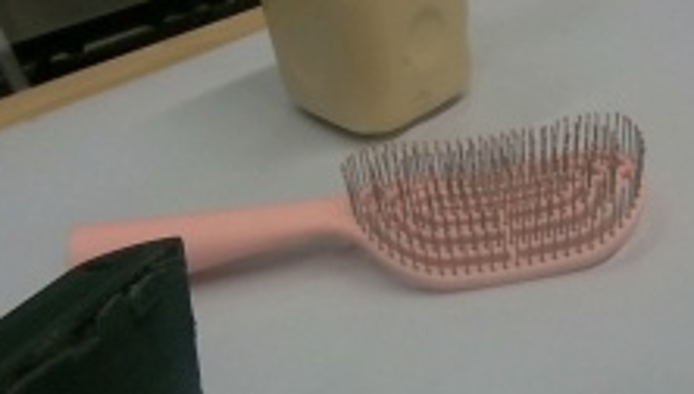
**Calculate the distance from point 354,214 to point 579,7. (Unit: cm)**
About 28.0 centimetres.

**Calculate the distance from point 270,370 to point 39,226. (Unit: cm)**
About 15.4 centimetres.

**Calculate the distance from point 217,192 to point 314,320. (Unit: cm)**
About 10.5 centimetres.

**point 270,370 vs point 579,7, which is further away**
Point 579,7.

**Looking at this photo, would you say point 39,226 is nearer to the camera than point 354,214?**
Nope.

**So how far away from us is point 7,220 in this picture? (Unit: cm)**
About 34.2 centimetres.

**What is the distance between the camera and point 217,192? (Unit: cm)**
About 33.6 centimetres.

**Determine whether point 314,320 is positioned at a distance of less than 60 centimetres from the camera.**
Yep.

